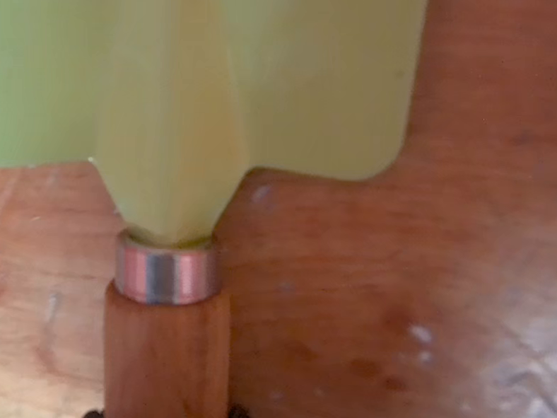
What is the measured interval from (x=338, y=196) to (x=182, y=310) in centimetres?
3.2

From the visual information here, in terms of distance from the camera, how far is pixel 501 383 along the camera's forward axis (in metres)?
0.090

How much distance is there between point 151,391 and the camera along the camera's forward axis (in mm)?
74

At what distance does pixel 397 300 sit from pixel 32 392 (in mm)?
87

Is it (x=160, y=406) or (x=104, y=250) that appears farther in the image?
(x=104, y=250)

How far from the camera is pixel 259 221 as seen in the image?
0.089 m

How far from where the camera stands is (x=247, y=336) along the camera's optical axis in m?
0.095

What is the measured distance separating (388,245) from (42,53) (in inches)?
2.59

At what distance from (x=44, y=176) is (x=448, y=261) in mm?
77

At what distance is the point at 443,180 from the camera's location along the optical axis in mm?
82

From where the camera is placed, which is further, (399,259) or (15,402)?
(15,402)

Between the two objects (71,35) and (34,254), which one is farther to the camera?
(34,254)

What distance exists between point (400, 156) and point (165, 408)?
0.052 meters

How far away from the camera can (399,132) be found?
0.079 m

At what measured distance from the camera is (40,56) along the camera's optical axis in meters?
0.072

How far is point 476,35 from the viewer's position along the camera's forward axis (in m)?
0.076

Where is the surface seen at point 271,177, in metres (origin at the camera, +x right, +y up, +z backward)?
(-0.002, 0.005, -0.086)

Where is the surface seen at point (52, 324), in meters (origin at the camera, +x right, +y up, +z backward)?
(-0.052, -0.025, -0.103)

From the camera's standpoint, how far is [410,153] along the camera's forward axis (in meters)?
0.082

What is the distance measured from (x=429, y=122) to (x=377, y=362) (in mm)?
40

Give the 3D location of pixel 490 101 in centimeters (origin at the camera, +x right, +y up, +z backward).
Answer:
(3.0, 1.5, -7.8)
